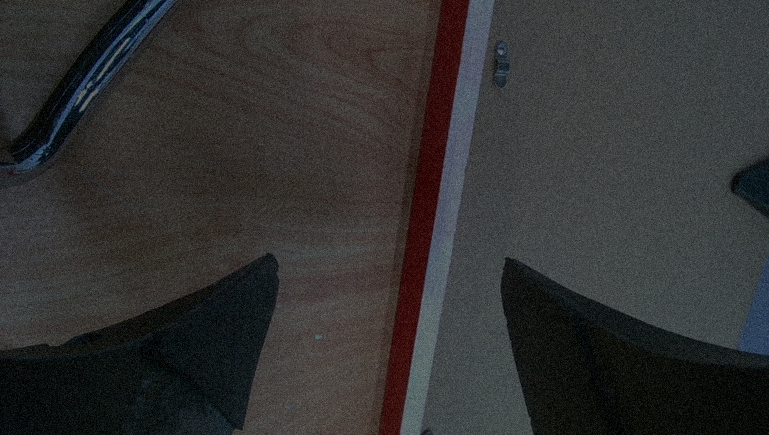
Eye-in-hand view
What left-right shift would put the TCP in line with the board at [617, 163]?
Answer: right by 15.9 cm
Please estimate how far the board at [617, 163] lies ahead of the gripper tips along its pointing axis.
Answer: ~12.4 cm
